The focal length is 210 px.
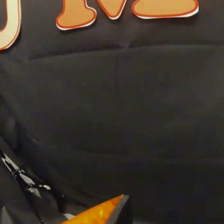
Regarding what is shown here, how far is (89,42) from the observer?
1.849 ft

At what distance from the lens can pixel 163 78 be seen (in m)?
0.533

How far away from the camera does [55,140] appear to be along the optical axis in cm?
81.4

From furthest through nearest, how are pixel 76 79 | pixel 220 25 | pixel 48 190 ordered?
pixel 48 190, pixel 76 79, pixel 220 25

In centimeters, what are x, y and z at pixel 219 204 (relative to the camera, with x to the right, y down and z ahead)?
(39.6, 43.2, 68.3)

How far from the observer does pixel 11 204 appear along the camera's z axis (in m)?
0.811

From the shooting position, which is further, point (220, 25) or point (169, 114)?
point (169, 114)

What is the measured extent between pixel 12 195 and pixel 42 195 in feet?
0.772

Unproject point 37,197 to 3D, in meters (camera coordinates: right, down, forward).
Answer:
(-0.448, 0.515, 1.036)

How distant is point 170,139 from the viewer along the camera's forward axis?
61.2cm

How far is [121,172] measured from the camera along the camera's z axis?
759mm

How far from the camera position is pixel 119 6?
19.02 inches

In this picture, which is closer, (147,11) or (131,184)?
(147,11)

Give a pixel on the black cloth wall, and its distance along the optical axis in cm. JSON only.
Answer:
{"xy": [188, 120], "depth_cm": 56.1}

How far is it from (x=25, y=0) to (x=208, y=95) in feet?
2.240

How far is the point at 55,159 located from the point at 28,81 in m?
0.384

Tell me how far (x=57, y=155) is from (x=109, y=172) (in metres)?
0.240

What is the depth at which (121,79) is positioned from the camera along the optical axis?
579mm
